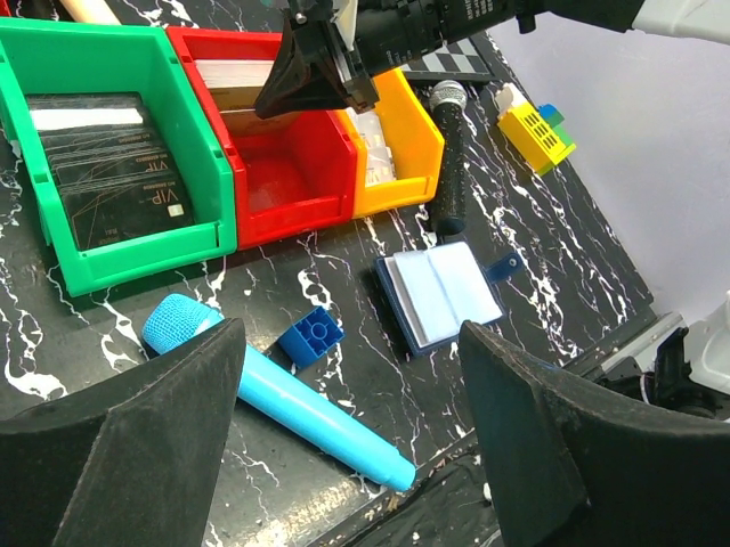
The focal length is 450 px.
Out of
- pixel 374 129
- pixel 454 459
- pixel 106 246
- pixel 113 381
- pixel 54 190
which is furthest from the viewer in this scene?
pixel 374 129

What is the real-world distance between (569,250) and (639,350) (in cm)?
17.2

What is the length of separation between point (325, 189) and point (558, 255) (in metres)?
0.37

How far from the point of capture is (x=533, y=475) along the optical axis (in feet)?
0.29

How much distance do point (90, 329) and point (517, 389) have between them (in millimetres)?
308

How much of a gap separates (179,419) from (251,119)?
0.38 metres

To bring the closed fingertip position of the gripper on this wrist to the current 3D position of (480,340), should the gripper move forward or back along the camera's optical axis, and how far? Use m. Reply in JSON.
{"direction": "back", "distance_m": 0.024}

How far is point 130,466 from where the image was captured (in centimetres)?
7.4

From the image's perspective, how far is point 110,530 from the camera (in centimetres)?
7.2

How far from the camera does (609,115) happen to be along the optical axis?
714 millimetres

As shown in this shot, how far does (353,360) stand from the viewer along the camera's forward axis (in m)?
0.40

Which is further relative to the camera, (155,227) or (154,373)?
(155,227)

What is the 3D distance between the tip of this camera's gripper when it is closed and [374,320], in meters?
0.28

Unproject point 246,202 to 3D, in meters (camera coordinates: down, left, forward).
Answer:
(-0.058, 0.085, 0.345)

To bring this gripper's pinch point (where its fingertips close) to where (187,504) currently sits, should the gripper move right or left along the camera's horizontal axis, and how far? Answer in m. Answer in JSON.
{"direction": "left", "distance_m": 0.036}

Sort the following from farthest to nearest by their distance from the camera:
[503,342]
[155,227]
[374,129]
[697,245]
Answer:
1. [697,245]
2. [374,129]
3. [155,227]
4. [503,342]

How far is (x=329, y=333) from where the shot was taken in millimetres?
363

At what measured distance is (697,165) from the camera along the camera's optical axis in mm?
639

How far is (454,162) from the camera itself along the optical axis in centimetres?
54.2

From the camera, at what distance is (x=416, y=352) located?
419 mm

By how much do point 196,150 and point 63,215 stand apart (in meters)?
0.11

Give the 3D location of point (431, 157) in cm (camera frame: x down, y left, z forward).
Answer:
(-12.6, -7.9, 47.2)

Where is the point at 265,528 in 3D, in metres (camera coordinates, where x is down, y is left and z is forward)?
(0.177, 0.065, 0.313)

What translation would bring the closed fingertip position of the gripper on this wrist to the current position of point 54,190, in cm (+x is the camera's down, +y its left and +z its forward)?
(-6.9, 17.7, 11.2)

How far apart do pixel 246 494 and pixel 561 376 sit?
28.6cm

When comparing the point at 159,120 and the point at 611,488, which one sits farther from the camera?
the point at 159,120

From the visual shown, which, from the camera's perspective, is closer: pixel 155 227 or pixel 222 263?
pixel 155 227
